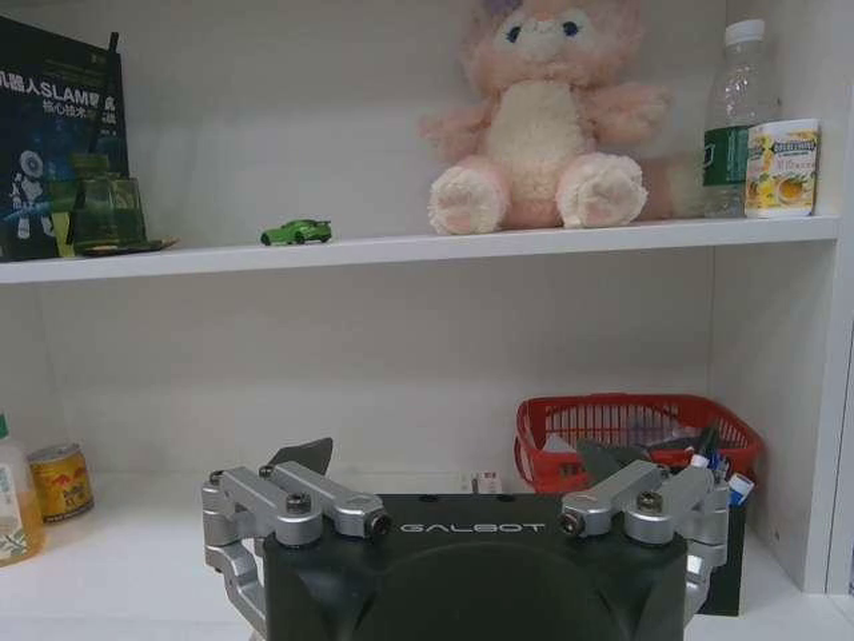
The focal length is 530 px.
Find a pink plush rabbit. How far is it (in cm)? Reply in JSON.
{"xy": [541, 112], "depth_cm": 53.0}
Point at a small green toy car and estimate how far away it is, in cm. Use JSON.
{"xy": [296, 234], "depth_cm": 52.9}
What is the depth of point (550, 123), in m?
0.526
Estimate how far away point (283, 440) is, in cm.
78.5
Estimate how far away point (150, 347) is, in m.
0.781
